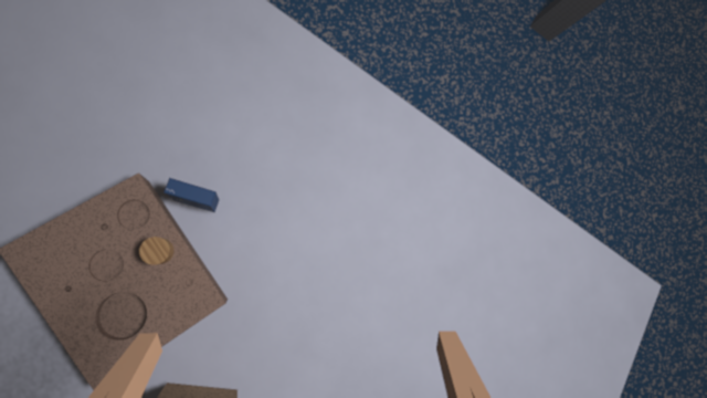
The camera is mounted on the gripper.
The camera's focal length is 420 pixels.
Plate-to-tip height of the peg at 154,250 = 2 cm
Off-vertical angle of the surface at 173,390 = 0 degrees
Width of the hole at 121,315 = 4 cm
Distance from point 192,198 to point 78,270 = 11 cm
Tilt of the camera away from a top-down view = 16 degrees
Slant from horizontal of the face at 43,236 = 0 degrees
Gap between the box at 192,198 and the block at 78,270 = 1 cm
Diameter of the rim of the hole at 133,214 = 3 cm
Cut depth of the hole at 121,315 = 1 cm
